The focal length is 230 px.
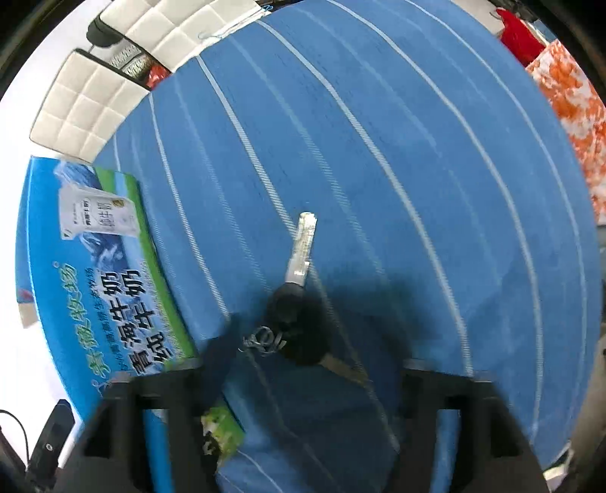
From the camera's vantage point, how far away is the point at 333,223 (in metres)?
0.14

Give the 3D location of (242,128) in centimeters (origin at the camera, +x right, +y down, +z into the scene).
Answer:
(-4.3, -9.6, 15.1)

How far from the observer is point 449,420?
0.402 feet

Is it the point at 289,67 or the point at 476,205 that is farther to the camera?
the point at 289,67

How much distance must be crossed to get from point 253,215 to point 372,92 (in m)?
0.12

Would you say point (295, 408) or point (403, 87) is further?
point (295, 408)

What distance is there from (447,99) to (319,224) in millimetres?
134

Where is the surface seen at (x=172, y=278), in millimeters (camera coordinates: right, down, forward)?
(-107, 17, 174)

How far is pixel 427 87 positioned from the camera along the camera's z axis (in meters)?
0.12

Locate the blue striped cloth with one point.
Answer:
(416, 170)

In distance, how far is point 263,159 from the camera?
0.15 meters

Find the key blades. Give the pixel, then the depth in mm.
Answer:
[302, 248], 145 mm

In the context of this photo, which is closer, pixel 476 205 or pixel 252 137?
pixel 476 205

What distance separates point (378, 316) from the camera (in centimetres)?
13.6

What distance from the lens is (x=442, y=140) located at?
11.7cm

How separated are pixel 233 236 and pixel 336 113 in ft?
0.36

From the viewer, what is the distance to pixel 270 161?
148 mm

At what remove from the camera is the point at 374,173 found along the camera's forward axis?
0.13m

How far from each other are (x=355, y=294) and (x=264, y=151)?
11.2 cm
